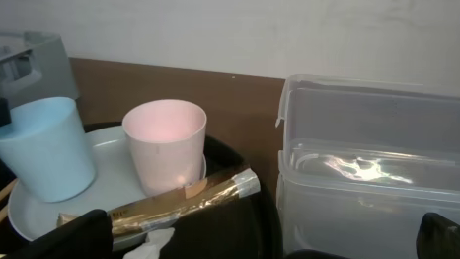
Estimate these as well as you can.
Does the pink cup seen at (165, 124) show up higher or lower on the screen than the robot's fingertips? Higher
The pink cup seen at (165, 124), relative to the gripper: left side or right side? Left
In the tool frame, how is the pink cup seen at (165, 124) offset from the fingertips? Left 4.0 inches, then down 3.2 inches, then forward 8.8 inches
